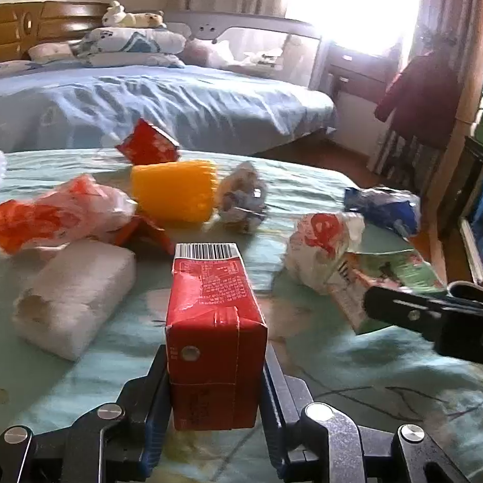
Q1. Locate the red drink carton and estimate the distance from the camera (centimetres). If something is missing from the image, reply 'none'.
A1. (210,315), 9.3 centimeters

